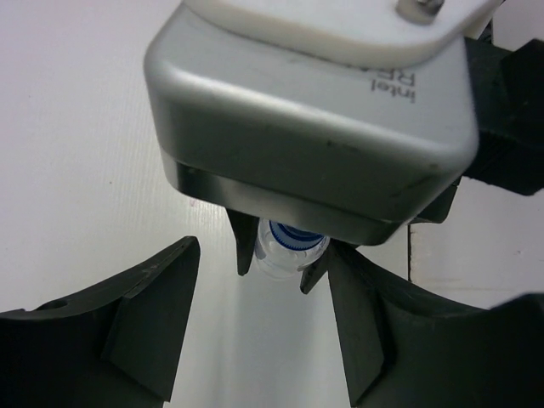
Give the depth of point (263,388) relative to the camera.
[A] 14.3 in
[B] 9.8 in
[A] 14.3 in
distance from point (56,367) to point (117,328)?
0.7 in
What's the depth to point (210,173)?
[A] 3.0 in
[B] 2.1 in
[B] 2.1 in
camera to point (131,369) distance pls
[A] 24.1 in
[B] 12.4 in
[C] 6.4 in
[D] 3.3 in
[D] 3.3 in
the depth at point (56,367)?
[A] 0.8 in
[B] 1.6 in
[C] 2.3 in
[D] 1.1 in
[C] 2.3 in
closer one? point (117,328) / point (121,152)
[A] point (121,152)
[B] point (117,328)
[B] point (117,328)
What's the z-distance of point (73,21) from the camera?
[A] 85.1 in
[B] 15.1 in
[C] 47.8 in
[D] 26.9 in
[B] 15.1 in
